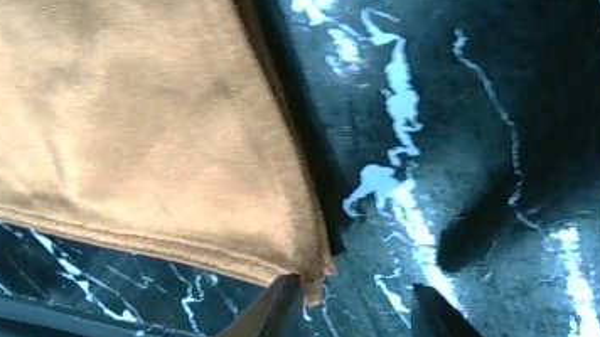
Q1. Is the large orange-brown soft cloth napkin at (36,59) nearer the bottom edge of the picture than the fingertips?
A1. No.

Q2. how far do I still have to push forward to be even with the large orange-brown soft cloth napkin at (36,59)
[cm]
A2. 5.0 cm ahead.

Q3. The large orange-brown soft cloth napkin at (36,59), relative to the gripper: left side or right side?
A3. From what I can see, left.

